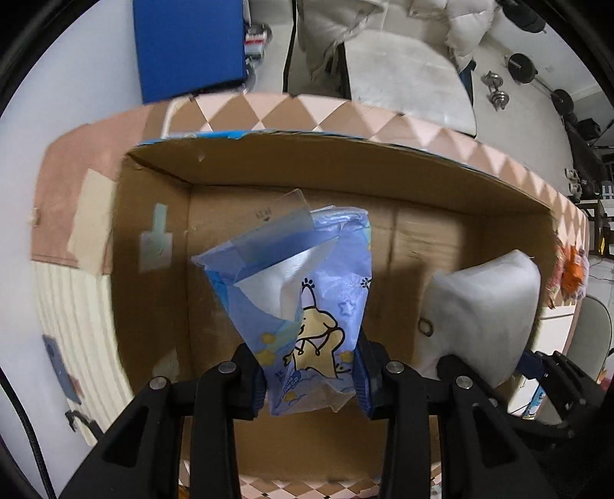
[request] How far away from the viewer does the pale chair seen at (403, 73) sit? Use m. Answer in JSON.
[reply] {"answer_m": 0.52}
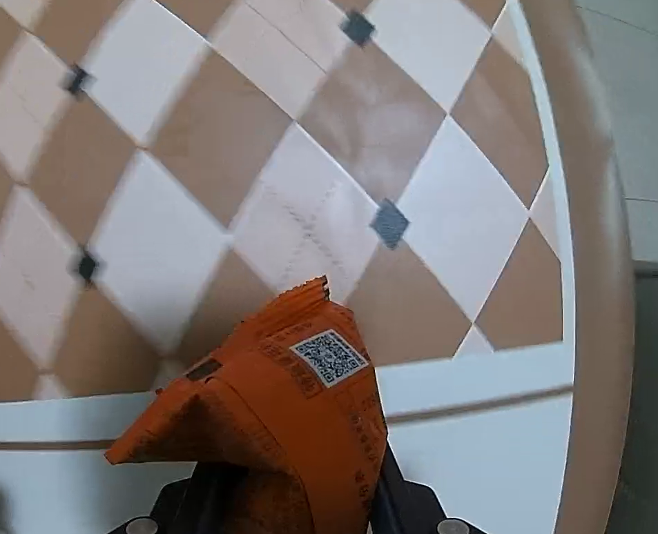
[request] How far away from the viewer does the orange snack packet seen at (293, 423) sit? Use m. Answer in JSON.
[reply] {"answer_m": 0.08}
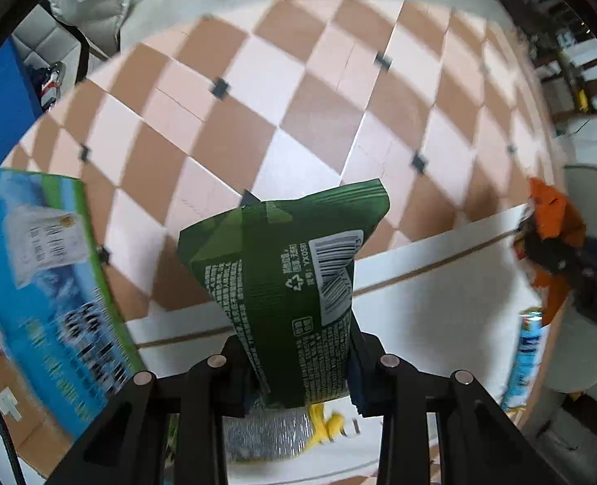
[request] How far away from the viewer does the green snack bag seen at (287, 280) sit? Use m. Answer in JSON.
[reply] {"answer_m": 0.06}
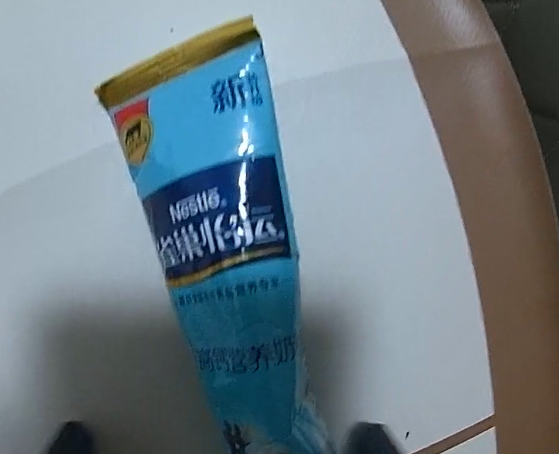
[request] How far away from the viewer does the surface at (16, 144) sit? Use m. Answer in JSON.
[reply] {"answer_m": 0.11}
